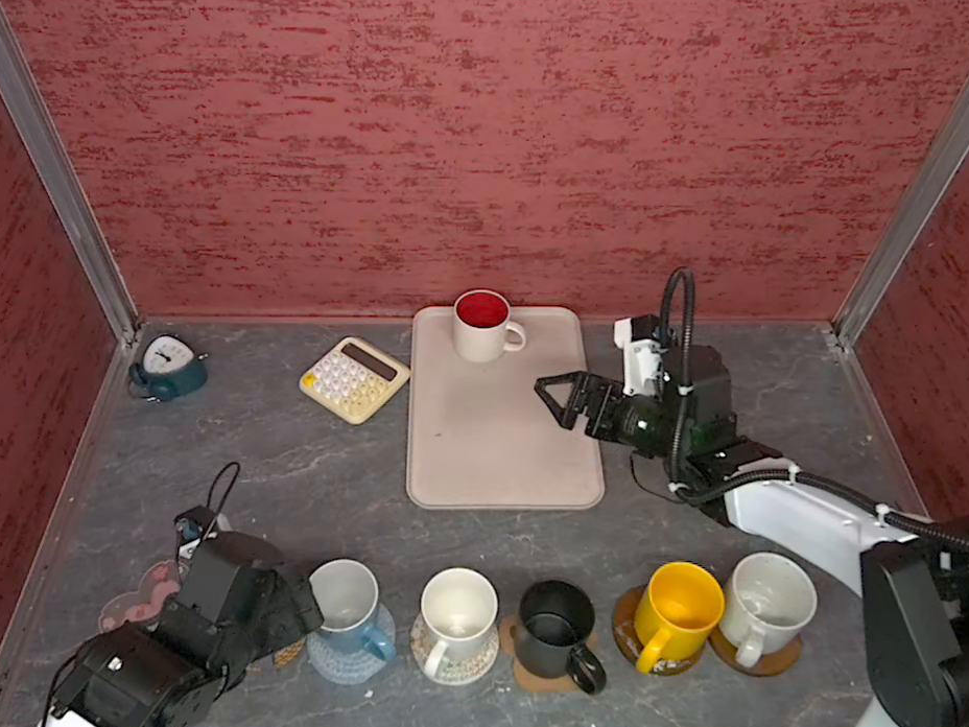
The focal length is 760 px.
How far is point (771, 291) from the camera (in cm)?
121.7
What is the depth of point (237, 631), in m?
0.578
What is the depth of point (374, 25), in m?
0.887
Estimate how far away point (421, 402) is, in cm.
112.9
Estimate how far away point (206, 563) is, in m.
0.565
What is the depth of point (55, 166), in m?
1.024
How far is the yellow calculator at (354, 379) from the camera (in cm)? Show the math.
Edge pixels: (325, 408), (382, 350)
Actual size ≈ 12.7 cm
Size in pixels = √((382 - 325)² + (408 - 350)²) = 81 px
Depth = focal length × actual size / size in pixels = 760 × 12.7 / 81 = 119.2 cm
